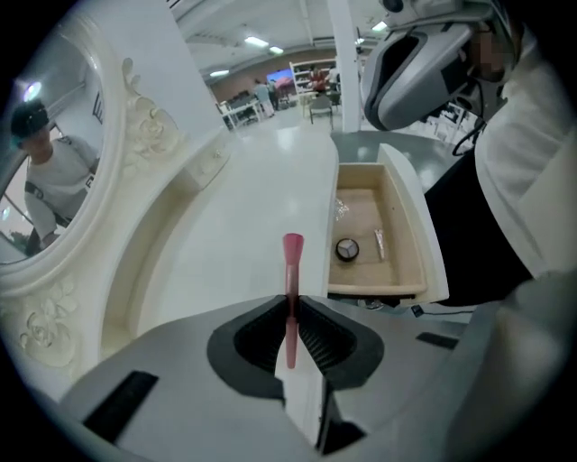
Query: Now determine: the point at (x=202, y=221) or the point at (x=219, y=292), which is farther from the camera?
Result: point at (x=202, y=221)
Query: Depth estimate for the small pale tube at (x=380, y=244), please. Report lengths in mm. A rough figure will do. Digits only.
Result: 280
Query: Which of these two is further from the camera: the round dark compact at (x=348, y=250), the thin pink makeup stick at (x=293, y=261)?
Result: round dark compact
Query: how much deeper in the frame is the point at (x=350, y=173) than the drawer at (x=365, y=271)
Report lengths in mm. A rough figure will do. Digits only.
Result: 103
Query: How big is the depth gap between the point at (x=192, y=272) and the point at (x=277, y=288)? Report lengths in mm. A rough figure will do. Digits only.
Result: 33
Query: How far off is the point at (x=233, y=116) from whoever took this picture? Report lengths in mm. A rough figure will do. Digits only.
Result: 3954
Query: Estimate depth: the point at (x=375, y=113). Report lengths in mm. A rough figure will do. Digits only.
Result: 67
